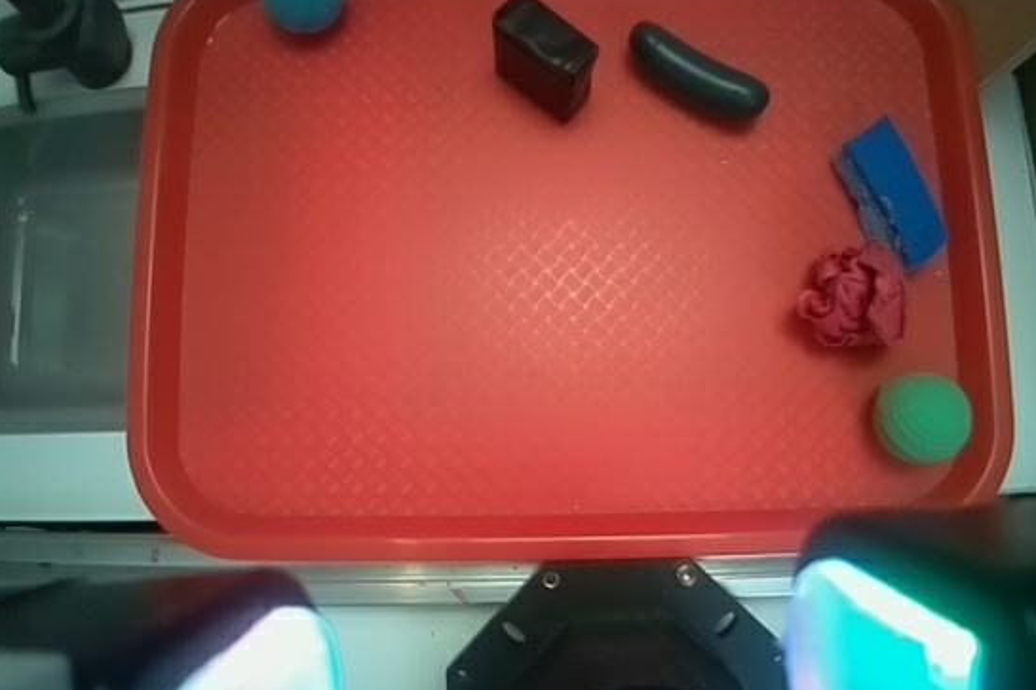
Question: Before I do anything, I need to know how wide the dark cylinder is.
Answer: ~24 mm

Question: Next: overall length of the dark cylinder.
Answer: ~73 mm

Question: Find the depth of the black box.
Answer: ~275 mm

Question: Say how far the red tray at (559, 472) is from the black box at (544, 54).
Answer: ~190 mm

